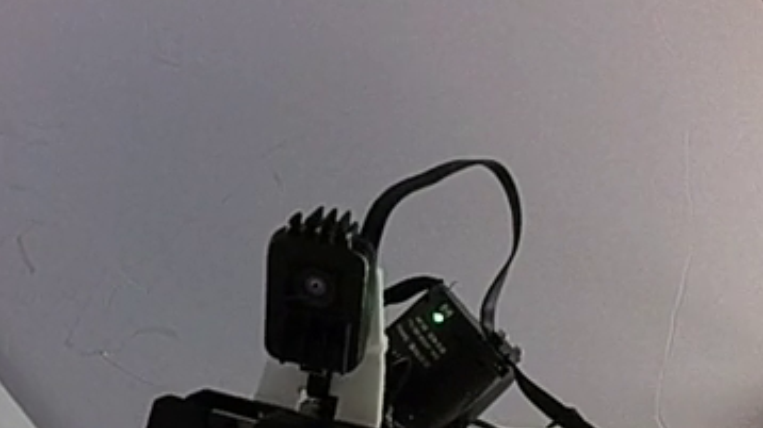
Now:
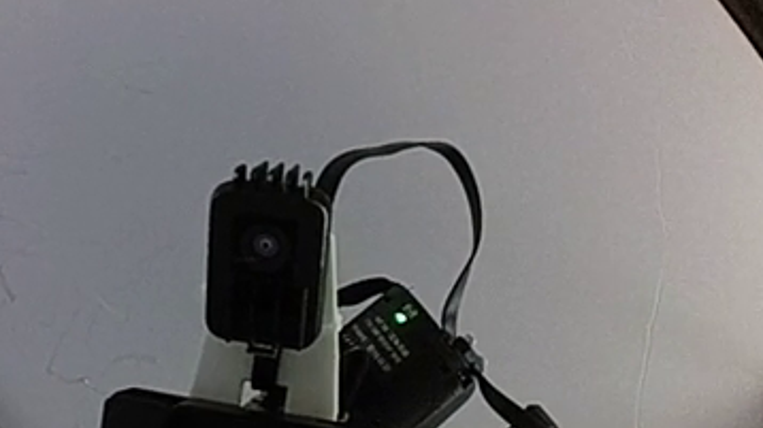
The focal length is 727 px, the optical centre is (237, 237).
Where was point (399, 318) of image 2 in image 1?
[437, 318]
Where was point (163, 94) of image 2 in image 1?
[187, 66]
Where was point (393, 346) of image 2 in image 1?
[431, 344]
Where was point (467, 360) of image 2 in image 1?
[502, 353]
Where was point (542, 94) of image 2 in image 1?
[573, 75]
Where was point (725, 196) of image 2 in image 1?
[754, 186]
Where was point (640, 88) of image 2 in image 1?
[672, 72]
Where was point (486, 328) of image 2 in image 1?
[510, 311]
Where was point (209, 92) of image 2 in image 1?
[235, 64]
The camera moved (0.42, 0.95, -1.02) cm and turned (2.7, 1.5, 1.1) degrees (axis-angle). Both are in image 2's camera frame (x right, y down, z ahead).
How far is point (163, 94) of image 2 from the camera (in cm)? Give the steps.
Same point in image 1: (187, 66)
Lens distortion: small
With the camera's turn undone = (187, 66) rotated by (-2.7, -1.5, -1.1) degrees = (165, 103)
Shift in y = 103 - 94 = 9 px, too small to triangulate
Depth ≈ 79.0 cm
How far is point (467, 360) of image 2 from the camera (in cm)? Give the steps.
Same point in image 1: (502, 353)
Lens distortion: too large to triangulate
Depth ≈ 29.6 cm
